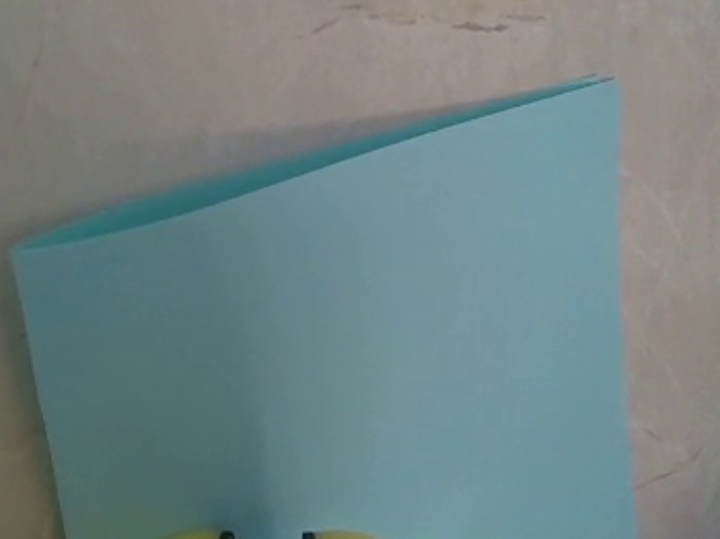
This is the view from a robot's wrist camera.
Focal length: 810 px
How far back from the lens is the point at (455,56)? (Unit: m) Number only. 0.105
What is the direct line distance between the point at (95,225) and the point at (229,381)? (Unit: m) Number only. 0.024
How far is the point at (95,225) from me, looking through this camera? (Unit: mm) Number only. 76
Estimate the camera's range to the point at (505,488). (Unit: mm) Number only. 127
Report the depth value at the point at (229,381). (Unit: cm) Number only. 9.0
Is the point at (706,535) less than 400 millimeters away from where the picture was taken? yes
